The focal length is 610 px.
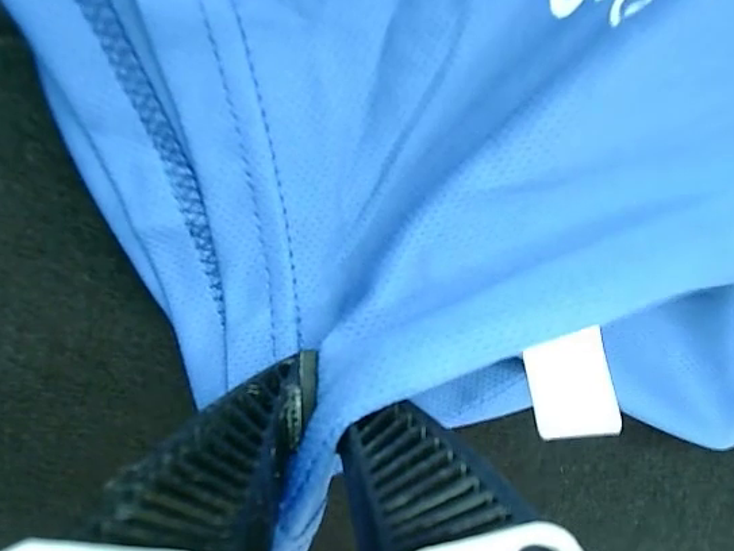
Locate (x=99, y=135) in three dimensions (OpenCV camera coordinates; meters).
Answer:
(-0.053, -0.028, 0.122)

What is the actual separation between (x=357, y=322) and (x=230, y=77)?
0.054m

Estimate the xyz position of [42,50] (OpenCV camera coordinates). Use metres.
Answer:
(-0.061, -0.042, 0.117)

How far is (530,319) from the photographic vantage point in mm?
116

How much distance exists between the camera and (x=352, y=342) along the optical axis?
0.397 feet

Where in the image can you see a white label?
[572, 382]

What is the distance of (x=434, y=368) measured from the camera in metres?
0.114

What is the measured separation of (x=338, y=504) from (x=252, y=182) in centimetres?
10.9

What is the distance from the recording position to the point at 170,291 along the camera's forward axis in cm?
13.0

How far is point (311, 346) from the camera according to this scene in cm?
12.7

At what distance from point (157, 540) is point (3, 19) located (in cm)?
11.6

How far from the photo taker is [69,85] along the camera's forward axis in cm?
11.9

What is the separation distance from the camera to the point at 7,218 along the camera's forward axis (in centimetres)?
15.1

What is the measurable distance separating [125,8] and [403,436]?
95 millimetres

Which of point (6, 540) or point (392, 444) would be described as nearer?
point (392, 444)

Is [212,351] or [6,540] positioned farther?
[6,540]

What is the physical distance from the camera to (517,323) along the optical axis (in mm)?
116
